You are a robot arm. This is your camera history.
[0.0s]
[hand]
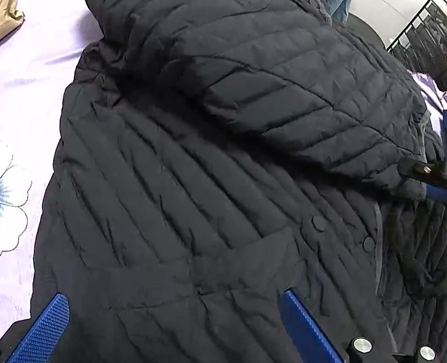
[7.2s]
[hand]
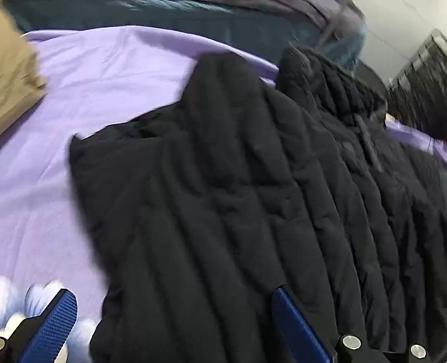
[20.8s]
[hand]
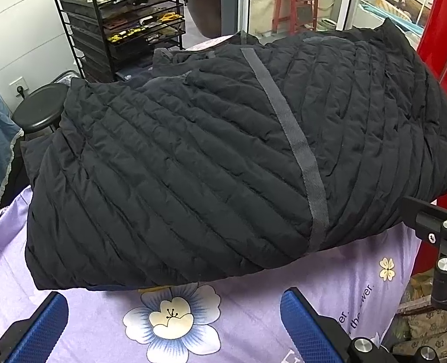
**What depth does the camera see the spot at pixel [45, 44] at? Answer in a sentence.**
The distance between the lens and the spot at pixel [45, 44] is 103.1 centimeters.

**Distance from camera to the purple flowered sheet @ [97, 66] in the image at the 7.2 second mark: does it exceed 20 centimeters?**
Yep.

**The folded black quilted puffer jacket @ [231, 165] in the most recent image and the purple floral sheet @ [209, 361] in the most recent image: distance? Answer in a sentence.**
Measured in 3D, the distance from the folded black quilted puffer jacket @ [231, 165] in the most recent image to the purple floral sheet @ [209, 361] in the most recent image is 26.5 centimeters.

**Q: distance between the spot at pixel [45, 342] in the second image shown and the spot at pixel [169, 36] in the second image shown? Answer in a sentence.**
Measured point to point, the spot at pixel [45, 342] in the second image shown and the spot at pixel [169, 36] in the second image shown are 39.0 centimeters apart.

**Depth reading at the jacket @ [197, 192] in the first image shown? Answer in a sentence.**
In camera coordinates, the jacket @ [197, 192] in the first image shown has a depth of 18.4 centimeters.

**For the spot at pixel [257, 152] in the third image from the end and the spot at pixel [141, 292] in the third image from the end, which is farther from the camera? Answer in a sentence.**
Of the spot at pixel [257, 152] in the third image from the end and the spot at pixel [141, 292] in the third image from the end, the one with the larger depth is the spot at pixel [257, 152] in the third image from the end.

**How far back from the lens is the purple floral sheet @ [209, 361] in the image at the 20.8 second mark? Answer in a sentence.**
In camera coordinates, the purple floral sheet @ [209, 361] in the image at the 20.8 second mark has a depth of 29.5 centimeters.

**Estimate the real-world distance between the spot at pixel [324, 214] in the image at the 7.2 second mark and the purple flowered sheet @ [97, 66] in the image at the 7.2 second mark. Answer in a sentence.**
The estimated distance from the purple flowered sheet @ [97, 66] in the image at the 7.2 second mark to the spot at pixel [324, 214] in the image at the 7.2 second mark is 31.5 centimeters.

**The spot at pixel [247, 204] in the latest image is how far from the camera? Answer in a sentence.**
The estimated depth of the spot at pixel [247, 204] in the latest image from the camera is 19.8 centimeters.

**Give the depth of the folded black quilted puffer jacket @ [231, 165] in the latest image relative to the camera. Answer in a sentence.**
The distance from the camera to the folded black quilted puffer jacket @ [231, 165] in the latest image comes out to 21.2 centimeters.

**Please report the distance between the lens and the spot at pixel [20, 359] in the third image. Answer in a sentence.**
The distance from the camera to the spot at pixel [20, 359] in the third image is 4.8 centimeters.

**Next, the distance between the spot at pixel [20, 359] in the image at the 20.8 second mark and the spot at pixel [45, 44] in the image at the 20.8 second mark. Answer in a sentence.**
Measured in 3D, the distance from the spot at pixel [20, 359] in the image at the 20.8 second mark to the spot at pixel [45, 44] in the image at the 20.8 second mark is 153.0 centimeters.

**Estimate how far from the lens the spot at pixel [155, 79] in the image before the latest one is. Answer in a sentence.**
The distance between the lens and the spot at pixel [155, 79] in the image before the latest one is 30.4 centimeters.

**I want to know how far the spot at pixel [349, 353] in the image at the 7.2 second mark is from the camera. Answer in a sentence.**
The distance from the camera to the spot at pixel [349, 353] in the image at the 7.2 second mark is 6.1 centimeters.

